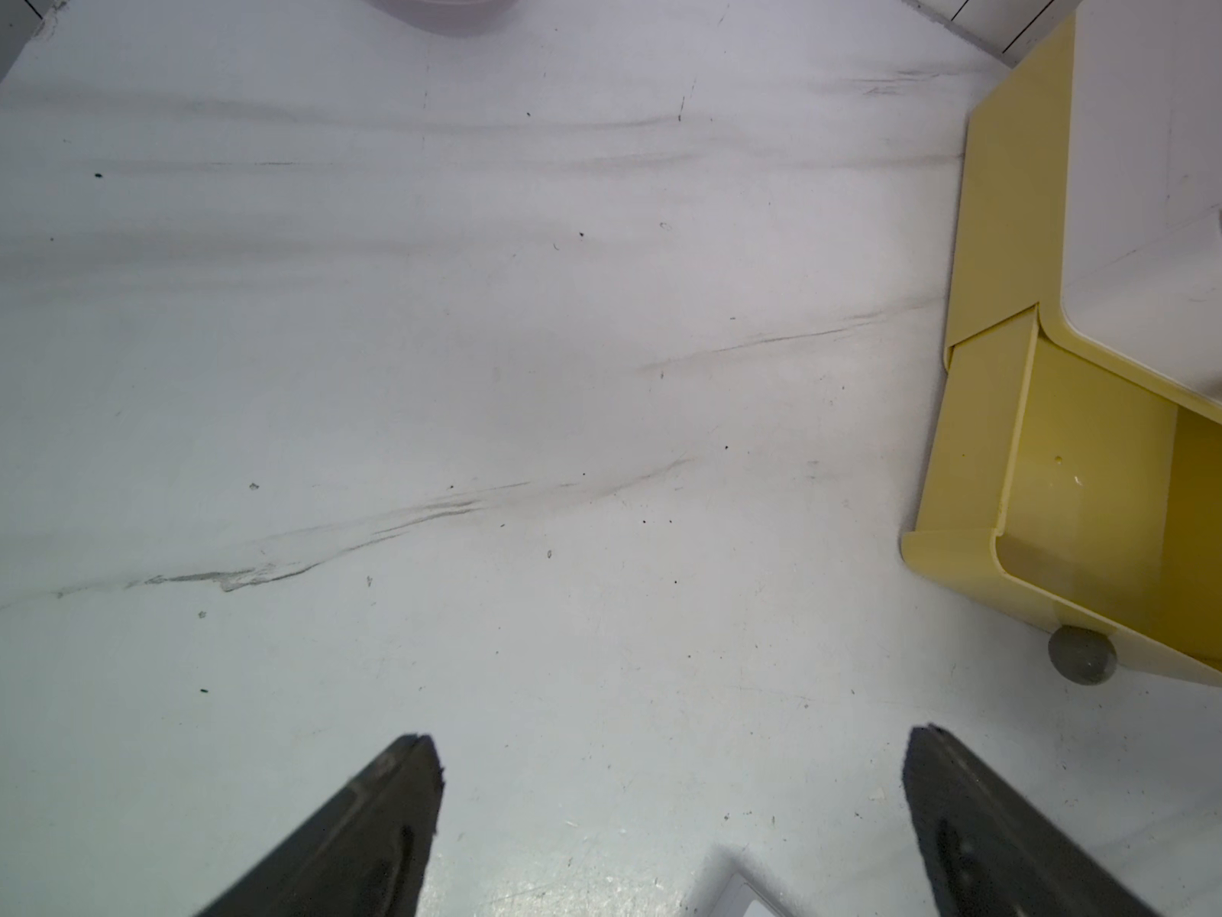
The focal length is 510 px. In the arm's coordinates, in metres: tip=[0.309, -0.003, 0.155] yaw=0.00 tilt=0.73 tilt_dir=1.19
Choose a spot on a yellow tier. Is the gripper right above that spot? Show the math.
Yellow tier: pixel (1137, 508)
Going straight down, the gripper lands at: (555, 647)
Offset right in the image: about 0.383 m
Offset up in the image: about 0.068 m
Image right, in the arm's axes = (cos(yaw), sin(yaw)) = (cos(0.00), sin(0.00)) = (1.000, 0.000)
Image up, in the arm's axes = (-sin(yaw), cos(yaw)) = (0.000, 1.000)
Move = offset right * image right + offset up * image up = 0.383 * (1.000, 0.000) + 0.068 * (0.000, 1.000) = (0.383, 0.068) m
Goal = tip + move = (0.309, -0.003) + (0.383, 0.068) = (0.692, 0.065) m
Length of the move = sqrt(0.383^2 + 0.068^2) = 0.389 m
Lined up (within 0.02 m)? 0.389 >= 0.02, so no
